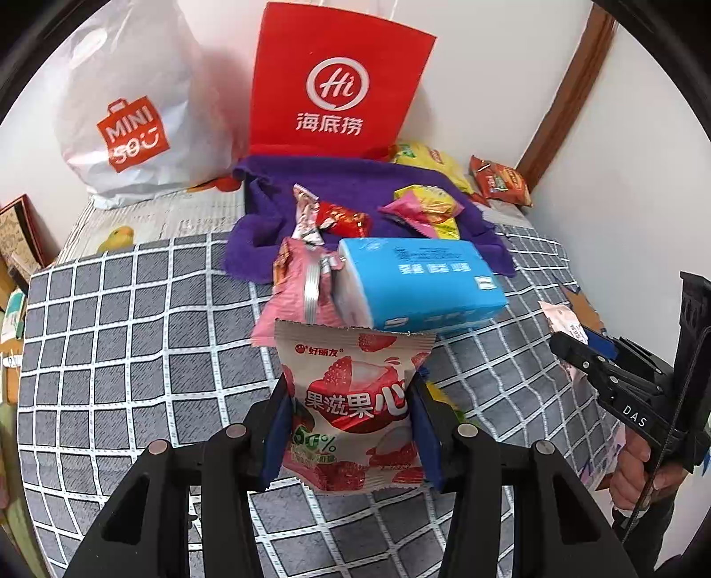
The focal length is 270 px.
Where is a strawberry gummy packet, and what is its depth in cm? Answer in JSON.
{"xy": [349, 378], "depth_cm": 9.8}
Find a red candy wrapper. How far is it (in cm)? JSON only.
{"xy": [341, 221], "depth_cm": 29.2}
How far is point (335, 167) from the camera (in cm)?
37.7
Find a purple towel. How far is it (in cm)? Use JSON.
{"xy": [354, 183], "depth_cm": 39.1}
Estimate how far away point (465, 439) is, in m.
0.07
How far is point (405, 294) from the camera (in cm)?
20.7
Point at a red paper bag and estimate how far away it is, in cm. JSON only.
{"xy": [337, 77], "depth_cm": 26.5}
